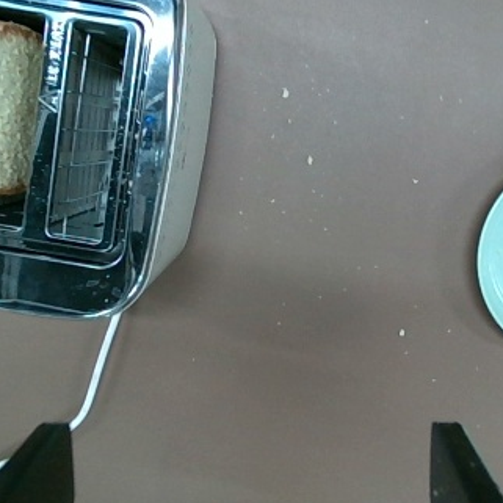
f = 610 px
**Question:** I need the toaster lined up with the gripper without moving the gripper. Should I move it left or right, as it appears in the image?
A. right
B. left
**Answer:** A

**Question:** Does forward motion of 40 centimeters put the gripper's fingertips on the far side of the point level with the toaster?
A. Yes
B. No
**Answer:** A

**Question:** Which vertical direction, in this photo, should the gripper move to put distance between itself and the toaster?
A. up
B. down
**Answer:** B

